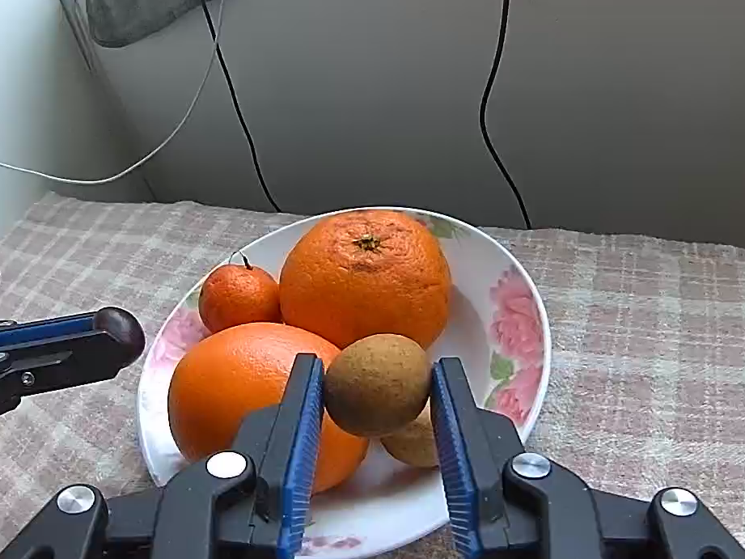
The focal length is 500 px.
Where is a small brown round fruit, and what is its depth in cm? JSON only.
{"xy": [378, 382], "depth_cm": 11.3}
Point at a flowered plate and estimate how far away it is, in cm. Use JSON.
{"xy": [387, 506], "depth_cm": 15.3}
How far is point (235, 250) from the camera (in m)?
0.324
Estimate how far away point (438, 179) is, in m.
0.419
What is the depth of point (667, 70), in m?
0.285
